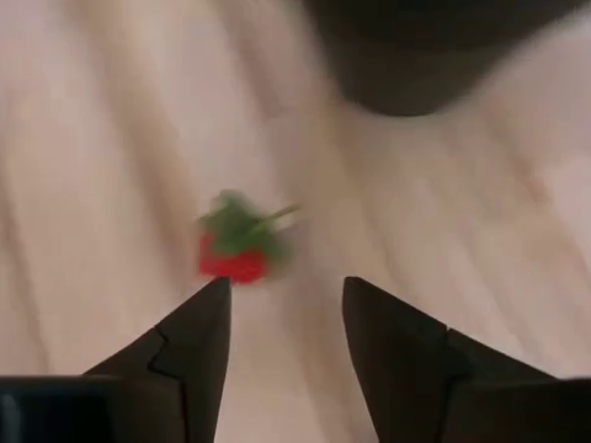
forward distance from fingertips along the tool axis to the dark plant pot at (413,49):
2 centimeters
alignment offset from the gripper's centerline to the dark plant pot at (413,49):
3 centimeters right / 6 centimeters up
